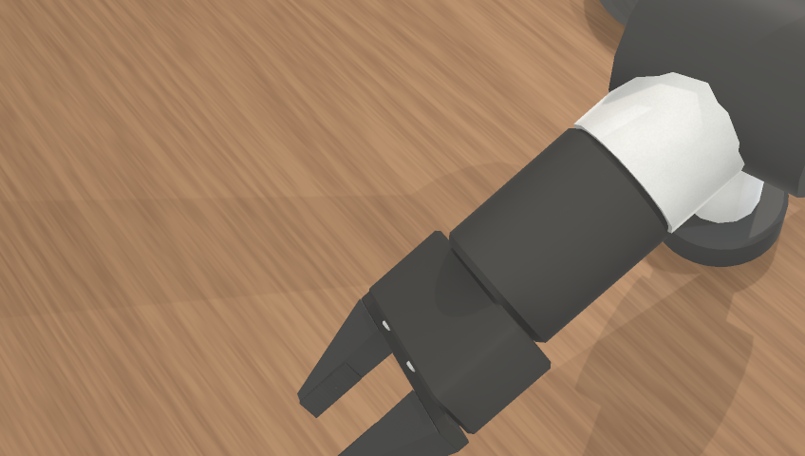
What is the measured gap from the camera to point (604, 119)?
43.2 centimetres

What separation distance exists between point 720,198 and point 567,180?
41.6 centimetres

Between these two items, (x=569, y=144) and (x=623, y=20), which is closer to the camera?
(x=569, y=144)

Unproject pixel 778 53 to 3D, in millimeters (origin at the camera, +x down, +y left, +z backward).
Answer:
(-66, -143, -404)

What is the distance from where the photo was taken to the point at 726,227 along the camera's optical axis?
0.828 meters

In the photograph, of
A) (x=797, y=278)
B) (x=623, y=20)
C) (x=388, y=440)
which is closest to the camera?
(x=388, y=440)

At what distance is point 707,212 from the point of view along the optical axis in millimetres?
825

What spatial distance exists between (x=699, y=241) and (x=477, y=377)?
46.5 cm

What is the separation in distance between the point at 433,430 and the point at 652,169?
0.133 meters

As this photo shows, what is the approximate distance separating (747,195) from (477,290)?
43.7 centimetres

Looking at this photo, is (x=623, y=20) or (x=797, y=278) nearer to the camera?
(x=797, y=278)

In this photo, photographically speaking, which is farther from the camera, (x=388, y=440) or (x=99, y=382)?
(x=99, y=382)

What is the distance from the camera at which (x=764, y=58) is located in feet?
1.330

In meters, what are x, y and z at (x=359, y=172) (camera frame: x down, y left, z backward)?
(-0.050, 0.039, -0.953)

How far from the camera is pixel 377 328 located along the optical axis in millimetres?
475

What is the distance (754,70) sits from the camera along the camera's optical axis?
0.406 metres

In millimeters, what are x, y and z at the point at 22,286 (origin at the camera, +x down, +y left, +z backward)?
(52, 337, -943)

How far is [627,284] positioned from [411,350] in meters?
0.454

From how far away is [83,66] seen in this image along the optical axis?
1075 millimetres

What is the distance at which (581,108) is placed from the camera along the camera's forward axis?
953 mm

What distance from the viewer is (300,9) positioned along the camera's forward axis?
1.072m

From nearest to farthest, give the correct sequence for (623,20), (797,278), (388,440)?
(388,440), (797,278), (623,20)

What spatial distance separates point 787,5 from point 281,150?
62.6 cm
